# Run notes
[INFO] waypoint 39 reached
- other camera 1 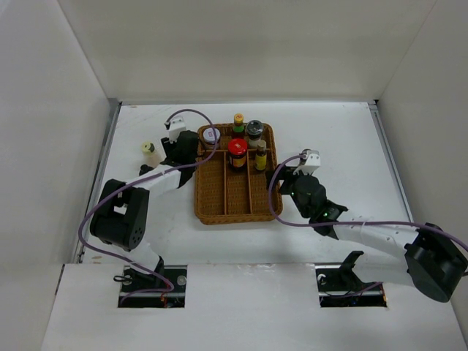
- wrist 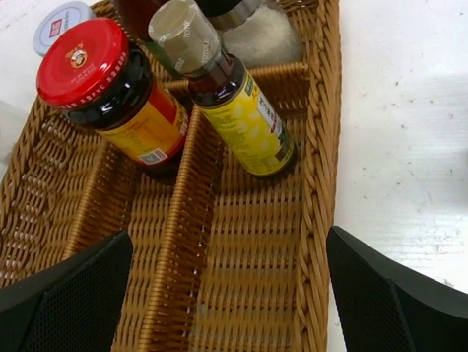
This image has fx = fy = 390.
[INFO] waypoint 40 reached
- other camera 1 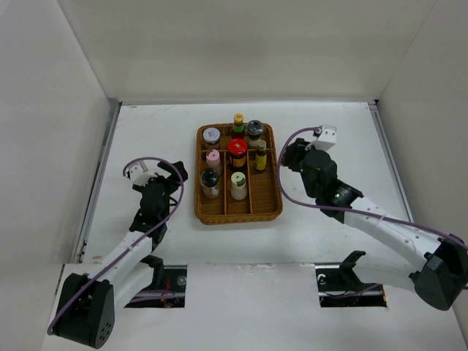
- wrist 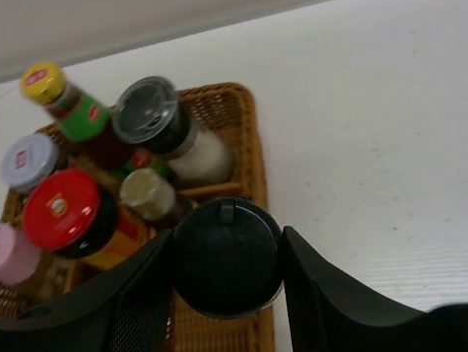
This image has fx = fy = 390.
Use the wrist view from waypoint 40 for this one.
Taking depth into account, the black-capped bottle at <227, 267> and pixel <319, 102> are 0.350 m apart.
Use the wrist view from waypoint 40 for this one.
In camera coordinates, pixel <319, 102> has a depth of 0.446 m.
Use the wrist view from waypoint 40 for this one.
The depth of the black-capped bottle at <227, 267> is 0.131 m.
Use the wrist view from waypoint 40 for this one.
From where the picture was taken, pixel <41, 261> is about 0.358 m away.
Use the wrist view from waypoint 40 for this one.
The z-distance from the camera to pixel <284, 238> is 0.132 m.
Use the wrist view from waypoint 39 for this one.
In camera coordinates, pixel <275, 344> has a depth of 0.253 m.
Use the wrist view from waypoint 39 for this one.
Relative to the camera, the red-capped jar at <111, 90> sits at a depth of 0.235 m.
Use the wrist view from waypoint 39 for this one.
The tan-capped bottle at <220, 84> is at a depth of 0.218 m.
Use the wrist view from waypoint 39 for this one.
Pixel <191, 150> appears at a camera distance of 0.288 m.
